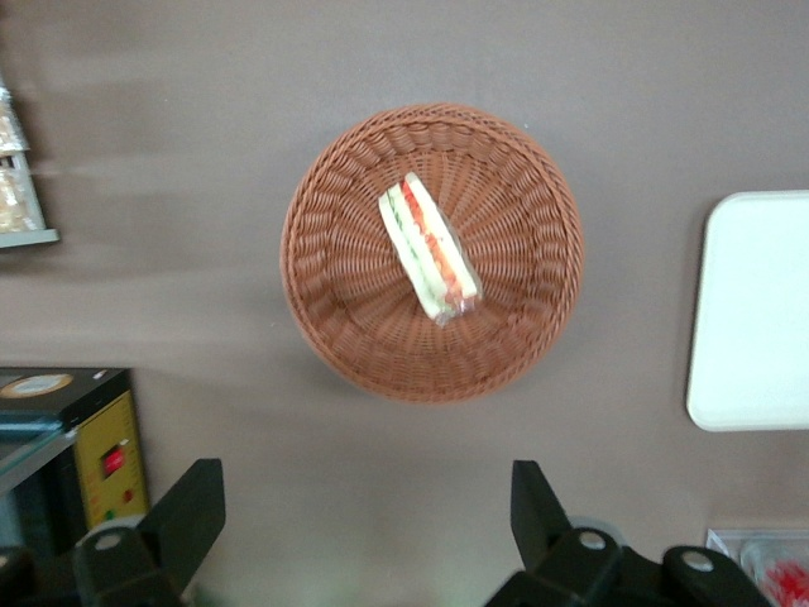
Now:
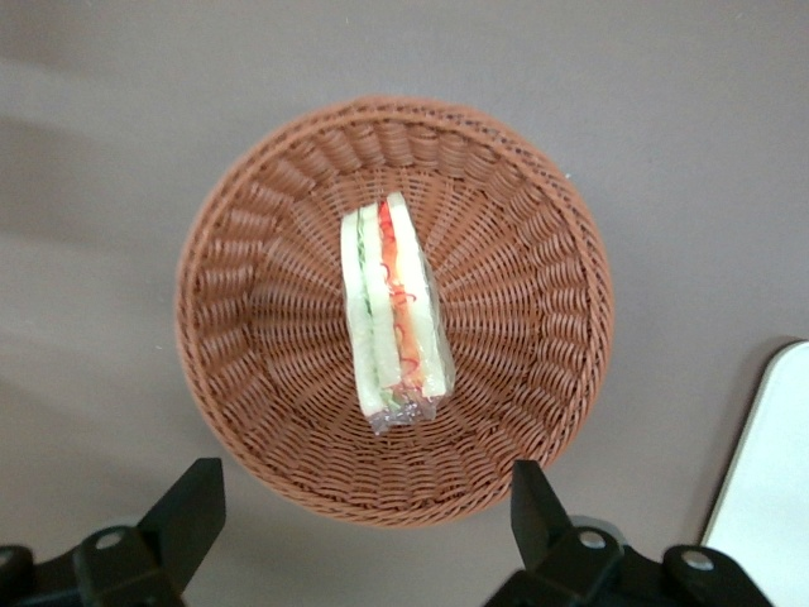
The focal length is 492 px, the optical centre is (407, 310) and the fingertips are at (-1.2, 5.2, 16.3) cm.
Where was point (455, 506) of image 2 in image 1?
[505, 375]
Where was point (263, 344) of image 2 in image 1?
[344, 302]
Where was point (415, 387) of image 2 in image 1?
[457, 294]
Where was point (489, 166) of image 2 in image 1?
[468, 137]
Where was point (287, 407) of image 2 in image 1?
[371, 342]
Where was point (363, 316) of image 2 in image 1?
[412, 259]
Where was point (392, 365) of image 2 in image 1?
[439, 284]
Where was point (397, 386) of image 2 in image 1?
[446, 295]
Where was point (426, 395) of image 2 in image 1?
[466, 297]
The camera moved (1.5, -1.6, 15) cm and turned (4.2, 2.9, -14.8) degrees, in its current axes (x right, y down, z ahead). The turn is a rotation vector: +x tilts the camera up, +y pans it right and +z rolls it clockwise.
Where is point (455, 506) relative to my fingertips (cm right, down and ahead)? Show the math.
In image 1: (505, 375)
Lens distortion: small
Corrected for the turn = (505, 375) rotated by (-4.2, -2.9, 14.8) degrees = (456, 431)
Shift in y = 431 − 506 = -75 px
Pixels from centre = 431 − 310 = 121 px
Depth = (focal length × move down − pixels from centre × move ahead) / shift = (492 × (-1.6) − 121 × 15) / (-75) = (-787.2 − 1815) / (-75) = -2602.2 / (-75) = 34.7 cm
Right of the camera = (x − centre x) × depth / focal length = (455 − 407) × 34.7 / 492 = 3.4 cm
Down from the camera = (y − centre y) × depth / focal length = (506 − 310) × 34.7 / 492 = 13.8 cm
From the fingertips = (right, down, depth) − fingertips = (3.4, 13.8, 34.7) − (-1.2, 5.2, 16.3) = (4.6, 8.6, 18.4) cm
Is that point where the fingertips would close? no
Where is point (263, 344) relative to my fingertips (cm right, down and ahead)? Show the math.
In image 1: (344, 302)
Lens distortion: small
Corrected for the turn = (344, 302) rotated by (-4.2, -2.9, 14.8) degrees = (318, 319)
Shift in x = 318 − 263 = 55 px
Pixels from centre = 318 − 407 = -89 px
Depth = (focal length × move right − pixels from centre × move ahead) / shift = (492 × 1.5 − (-89) × 15) / 55 = (738 − (-1335)) / 55 = 2073 / 55 = 37.7 cm
Right of the camera = (x − centre x) × depth / focal length = (263 − 407) × 37.7 / 492 = -11.0 cm
Down from the camera = (y − centre y) × depth / focal length = (344 − 310) × 37.7 / 492 = 2.6 cm
From the fingertips = (right, down, depth) − fingertips = (-11.0, 2.6, 37.7) − (-1.2, 5.2, 16.3) = (-9.8, -2.6, 21.4) cm
Is that point where the fingertips would close? no
